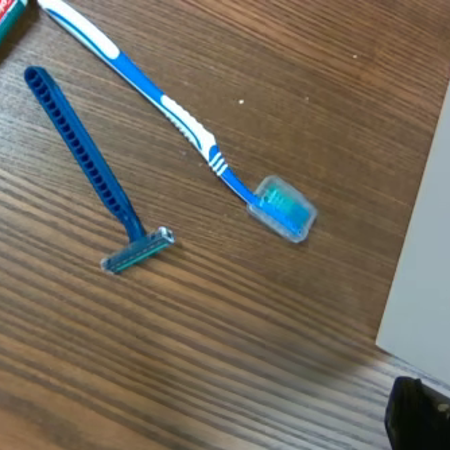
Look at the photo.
To reach the blue-white toothbrush, the hand has to go right.
Moving straight along its axis, the tool tip reaches the level of the blue razor located at (147, 244) after 14 cm.
Measured against the claw, the blue razor located at (147, 244) lies left.
